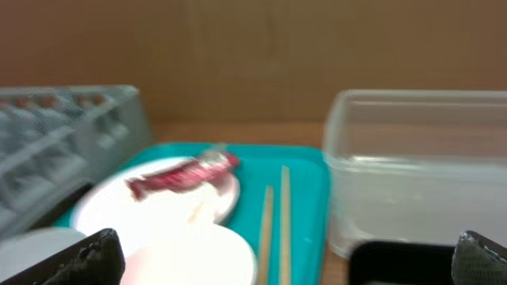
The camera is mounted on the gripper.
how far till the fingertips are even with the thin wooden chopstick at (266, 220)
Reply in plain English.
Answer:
Measured along the approach axis, the fingertips are short of the thin wooden chopstick at (266, 220) by 238mm.
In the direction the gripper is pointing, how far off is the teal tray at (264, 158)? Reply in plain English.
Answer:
The teal tray at (264, 158) lies ahead of the gripper tips, along the gripper axis, by 378mm.
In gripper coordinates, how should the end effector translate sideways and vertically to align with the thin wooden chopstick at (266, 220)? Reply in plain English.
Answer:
In the end effector's frame, pointing the fingers straight at the thin wooden chopstick at (266, 220) calls for a shift of 24mm to the left and 193mm down.
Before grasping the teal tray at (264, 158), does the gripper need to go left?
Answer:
Yep
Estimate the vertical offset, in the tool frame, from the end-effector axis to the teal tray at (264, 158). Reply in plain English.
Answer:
In the gripper's own frame, the vertical correction needed to align with the teal tray at (264, 158) is 195mm down.
